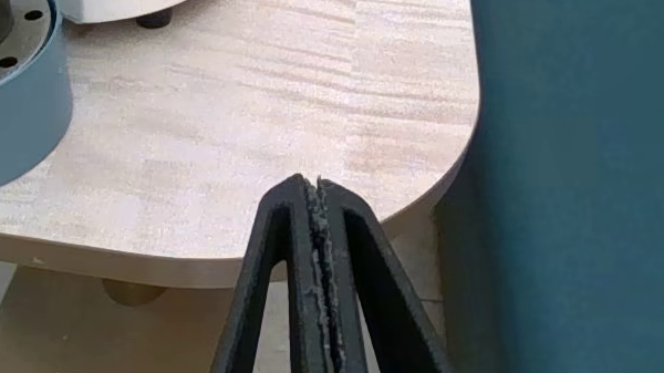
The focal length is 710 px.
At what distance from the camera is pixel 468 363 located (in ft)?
2.52

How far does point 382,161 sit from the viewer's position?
1.109 feet

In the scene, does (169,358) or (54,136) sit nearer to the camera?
(54,136)

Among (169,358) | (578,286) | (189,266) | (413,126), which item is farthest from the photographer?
(169,358)

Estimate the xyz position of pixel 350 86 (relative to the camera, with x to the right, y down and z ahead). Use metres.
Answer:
(0.008, -0.051, 0.374)

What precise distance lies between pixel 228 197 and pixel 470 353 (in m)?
0.53

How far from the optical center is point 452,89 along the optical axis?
15.20 inches

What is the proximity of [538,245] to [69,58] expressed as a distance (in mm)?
507

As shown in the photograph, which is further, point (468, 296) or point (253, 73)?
point (468, 296)

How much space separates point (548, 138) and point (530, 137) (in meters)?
0.02

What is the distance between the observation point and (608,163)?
2.666 ft

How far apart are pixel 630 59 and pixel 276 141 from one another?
748 mm

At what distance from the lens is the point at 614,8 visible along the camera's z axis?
3.401 ft

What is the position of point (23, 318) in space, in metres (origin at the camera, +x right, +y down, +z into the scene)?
(-0.473, 0.200, 1.030)

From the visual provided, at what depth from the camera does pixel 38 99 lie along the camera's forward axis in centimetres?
28.8

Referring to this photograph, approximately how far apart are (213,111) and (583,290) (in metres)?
0.46

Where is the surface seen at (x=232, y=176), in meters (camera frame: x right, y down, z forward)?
(-0.045, -0.005, 0.316)

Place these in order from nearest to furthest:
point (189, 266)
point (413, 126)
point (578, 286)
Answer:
point (189, 266), point (413, 126), point (578, 286)

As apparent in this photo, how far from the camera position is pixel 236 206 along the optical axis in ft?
0.99

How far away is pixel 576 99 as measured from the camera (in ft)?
2.91

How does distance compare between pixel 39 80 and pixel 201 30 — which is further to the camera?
pixel 201 30

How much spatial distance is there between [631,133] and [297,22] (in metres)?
0.57

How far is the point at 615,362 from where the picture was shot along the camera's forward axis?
0.63 metres
